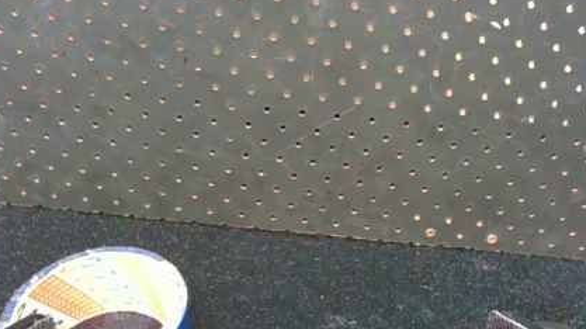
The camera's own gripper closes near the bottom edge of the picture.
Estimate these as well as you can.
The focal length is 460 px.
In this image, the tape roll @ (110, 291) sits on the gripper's left.
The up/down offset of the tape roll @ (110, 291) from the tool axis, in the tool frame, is 12 cm down.
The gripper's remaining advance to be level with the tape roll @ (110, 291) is 14 cm.
